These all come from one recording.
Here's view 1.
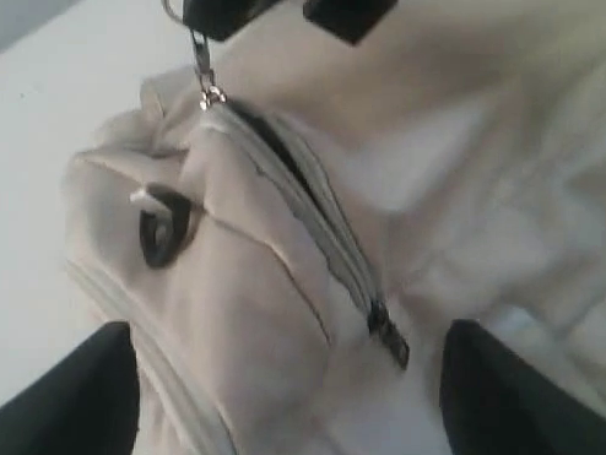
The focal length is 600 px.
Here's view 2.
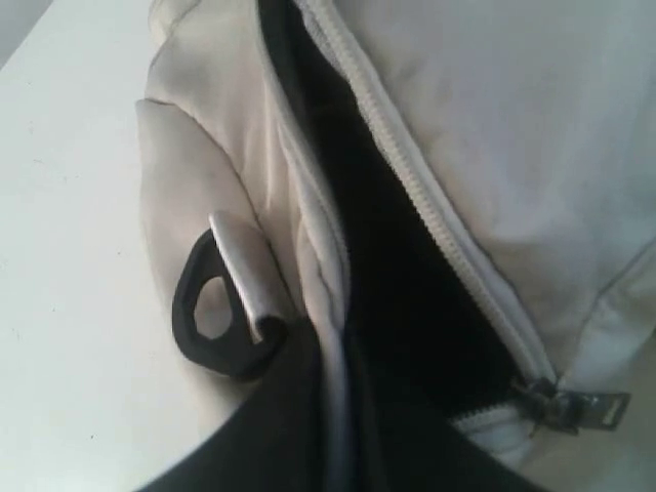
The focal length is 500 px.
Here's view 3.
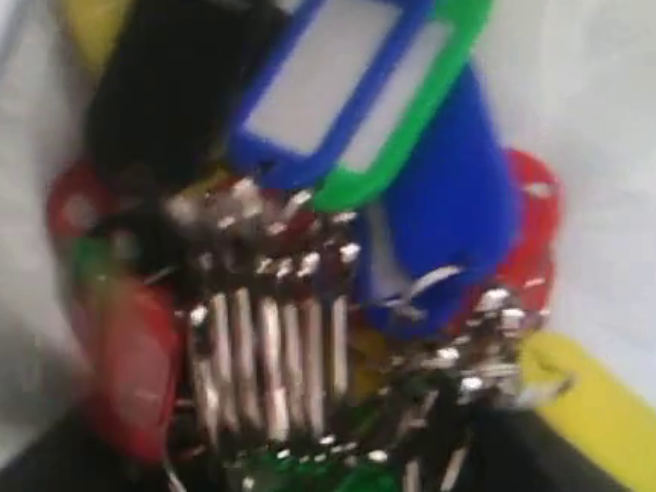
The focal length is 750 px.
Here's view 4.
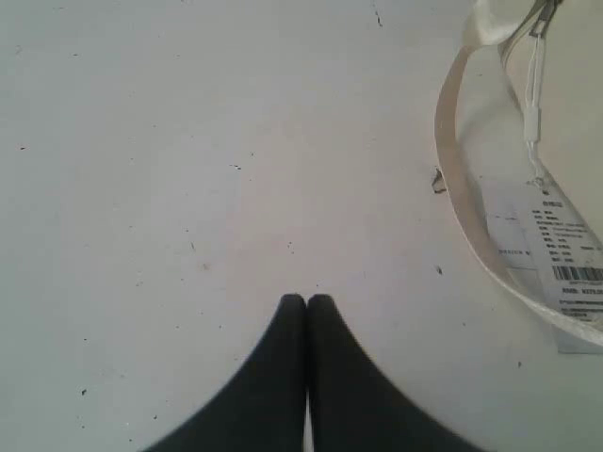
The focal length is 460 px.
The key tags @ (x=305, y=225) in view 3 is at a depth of 0.101 metres.
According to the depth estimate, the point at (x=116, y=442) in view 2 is 0.391 metres from the camera.
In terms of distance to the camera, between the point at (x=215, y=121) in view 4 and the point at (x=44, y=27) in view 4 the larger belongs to the point at (x=44, y=27) in view 4.
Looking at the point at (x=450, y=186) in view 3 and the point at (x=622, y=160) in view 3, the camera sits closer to the point at (x=450, y=186) in view 3.
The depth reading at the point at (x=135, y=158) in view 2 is 0.438 metres.
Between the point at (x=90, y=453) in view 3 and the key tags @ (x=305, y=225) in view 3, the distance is 0.041 metres.
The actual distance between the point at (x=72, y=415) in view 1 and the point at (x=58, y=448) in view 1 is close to 0.006 metres.
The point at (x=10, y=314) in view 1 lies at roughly 0.470 metres from the camera.
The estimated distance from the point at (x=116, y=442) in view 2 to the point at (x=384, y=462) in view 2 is 0.392 metres.
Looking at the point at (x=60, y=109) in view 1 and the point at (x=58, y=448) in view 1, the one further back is the point at (x=60, y=109) in view 1.
